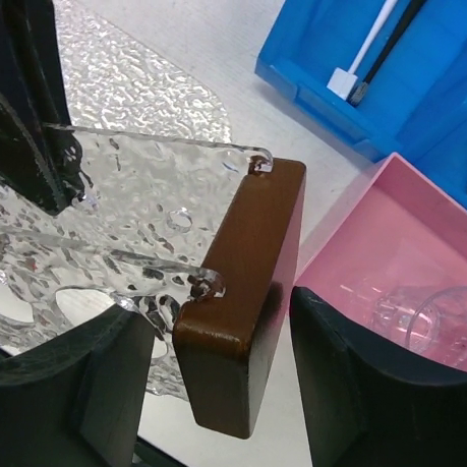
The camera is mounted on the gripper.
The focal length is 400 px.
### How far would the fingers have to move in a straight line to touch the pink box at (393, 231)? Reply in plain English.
Distance from the fingertips to the pink box at (393, 231): 27.4 cm.

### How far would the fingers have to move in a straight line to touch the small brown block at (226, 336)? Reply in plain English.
Distance from the fingertips to the small brown block at (226, 336): 5.4 cm.

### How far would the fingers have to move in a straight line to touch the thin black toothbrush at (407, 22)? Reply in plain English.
Distance from the fingertips to the thin black toothbrush at (407, 22): 35.8 cm.

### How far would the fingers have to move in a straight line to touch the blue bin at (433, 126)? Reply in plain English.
Distance from the fingertips to the blue bin at (433, 126): 22.9 cm.

